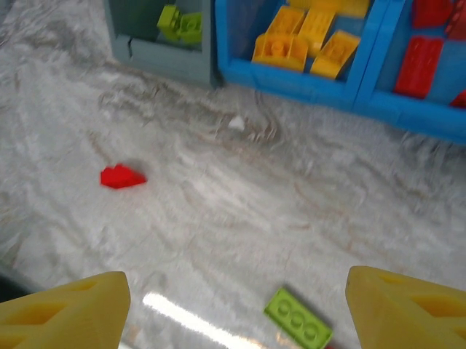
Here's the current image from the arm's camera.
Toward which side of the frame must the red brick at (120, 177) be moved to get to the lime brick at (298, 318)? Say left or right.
Right
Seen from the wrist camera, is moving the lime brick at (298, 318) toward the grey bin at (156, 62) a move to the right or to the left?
Left
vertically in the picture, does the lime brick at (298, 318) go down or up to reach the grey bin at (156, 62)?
Up
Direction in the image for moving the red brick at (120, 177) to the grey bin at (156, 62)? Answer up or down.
Up
